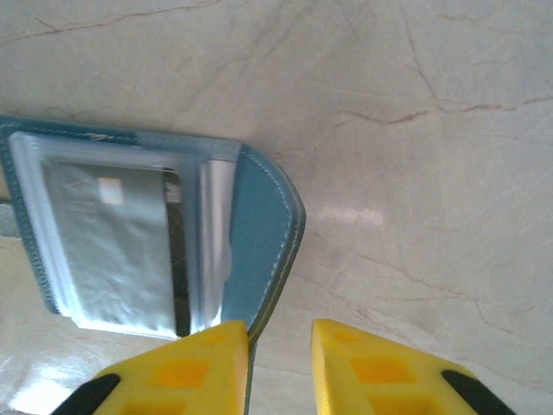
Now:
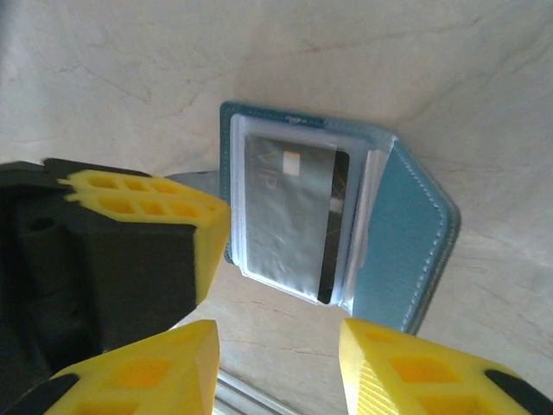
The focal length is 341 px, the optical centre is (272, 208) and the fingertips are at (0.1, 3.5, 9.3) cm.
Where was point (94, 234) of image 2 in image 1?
out of view
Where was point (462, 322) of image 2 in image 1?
[286, 310]
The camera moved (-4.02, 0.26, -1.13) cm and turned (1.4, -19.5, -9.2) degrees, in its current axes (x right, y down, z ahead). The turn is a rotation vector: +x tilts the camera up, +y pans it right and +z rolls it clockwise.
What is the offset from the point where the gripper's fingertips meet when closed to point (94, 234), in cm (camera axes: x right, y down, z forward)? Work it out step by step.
Same point in image 1: out of view, so can't triangulate
Estimated depth: about 9.0 cm
Right of the camera = (x - centre x) * depth / focal length = (94 - 272) * 9.0 / 341 = -4.7 cm
Down from the camera = (y - centre y) * depth / focal length = (234 - 208) * 9.0 / 341 = 0.7 cm
Offset = (right, down, depth) - fingertips = (-4.7, 0.7, 9.0) - (0.1, 3.5, 9.3) = (-4.8, -2.8, -0.3) cm
Would closing now pinch that exact spot? no
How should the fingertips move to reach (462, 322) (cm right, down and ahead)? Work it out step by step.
Same point in image 1: (286, 310)
Lens distortion: small
Without the rotation = (286, 310) rotated by (-1.4, 19.5, 9.2) degrees = (390, 337)
Shift in x = 390 - 462 = -72 px
Pixels from centre = 390 - 272 = 118 px
Depth = (focal length * move right - pixels from centre * move ahead) / shift = (341 * (-4.02) - 118 * (-1.13)) / (-72) = (-1370.82 - (-133.34)) / (-72) = -1237.48 / (-72) = 17.2 cm
Right of the camera = (x - centre x) * depth / focal length = (462 - 272) * 17.2 / 341 = 9.6 cm
Down from the camera = (y - centre y) * depth / focal length = (322 - 208) * 17.2 / 341 = 5.8 cm
Offset = (right, down, depth) - fingertips = (9.6, 5.8, 17.2) - (0.1, 3.5, 9.3) = (9.5, 2.3, 7.9) cm
Would closing now pinch that exact spot? no
